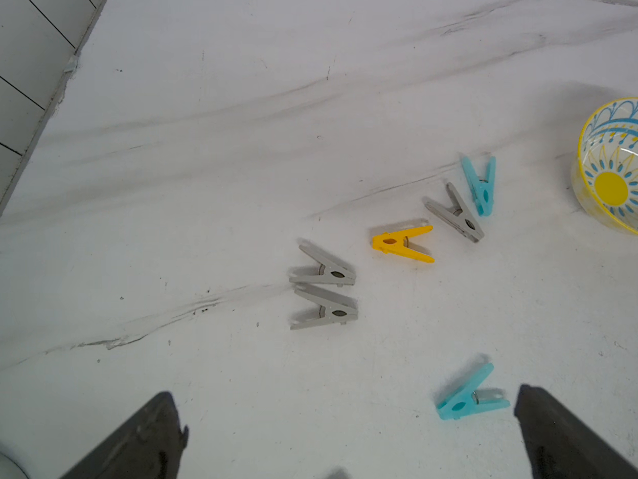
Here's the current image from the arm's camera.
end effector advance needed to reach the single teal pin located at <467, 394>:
11.4 centimetres
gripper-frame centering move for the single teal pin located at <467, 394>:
9.9 centimetres right; 15.2 centimetres down
